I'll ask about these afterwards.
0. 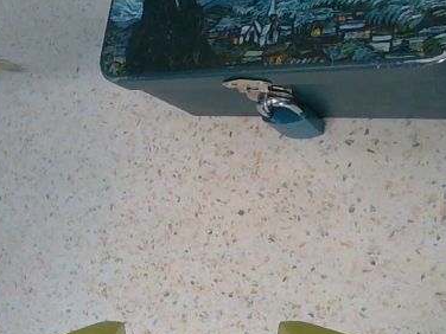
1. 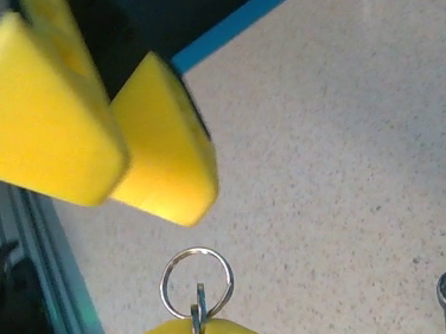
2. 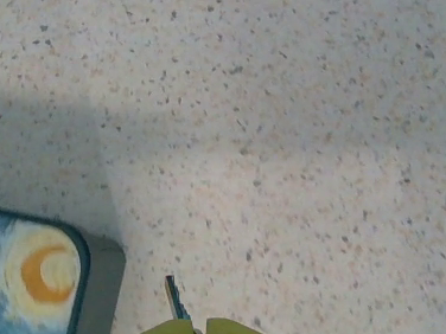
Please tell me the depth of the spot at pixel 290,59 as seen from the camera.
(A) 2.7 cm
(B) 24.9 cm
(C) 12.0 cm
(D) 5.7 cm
(B) 24.9 cm
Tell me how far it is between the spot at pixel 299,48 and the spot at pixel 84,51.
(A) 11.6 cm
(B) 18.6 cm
(A) 11.6 cm
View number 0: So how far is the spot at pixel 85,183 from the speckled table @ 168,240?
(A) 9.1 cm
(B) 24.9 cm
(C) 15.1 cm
(A) 9.1 cm
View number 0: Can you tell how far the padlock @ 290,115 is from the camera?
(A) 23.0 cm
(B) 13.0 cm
(A) 23.0 cm
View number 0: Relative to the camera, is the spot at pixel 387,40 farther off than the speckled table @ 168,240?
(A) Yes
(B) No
(B) No
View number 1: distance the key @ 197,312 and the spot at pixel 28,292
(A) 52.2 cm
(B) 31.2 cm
(A) 52.2 cm
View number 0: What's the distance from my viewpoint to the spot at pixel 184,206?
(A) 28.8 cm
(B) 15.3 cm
(A) 28.8 cm
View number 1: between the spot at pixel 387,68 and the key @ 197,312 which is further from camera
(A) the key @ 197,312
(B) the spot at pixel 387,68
(B) the spot at pixel 387,68
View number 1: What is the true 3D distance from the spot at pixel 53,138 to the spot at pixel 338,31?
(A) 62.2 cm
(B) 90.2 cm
(A) 62.2 cm
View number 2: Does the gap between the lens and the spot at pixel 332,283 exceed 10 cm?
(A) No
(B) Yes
(B) Yes
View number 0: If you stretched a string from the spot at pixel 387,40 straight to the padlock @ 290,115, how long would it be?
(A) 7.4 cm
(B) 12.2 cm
(A) 7.4 cm
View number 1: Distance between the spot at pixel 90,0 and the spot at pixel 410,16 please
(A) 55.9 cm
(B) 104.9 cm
(A) 55.9 cm
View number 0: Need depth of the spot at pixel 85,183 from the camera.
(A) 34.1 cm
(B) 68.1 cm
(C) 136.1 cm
(A) 34.1 cm
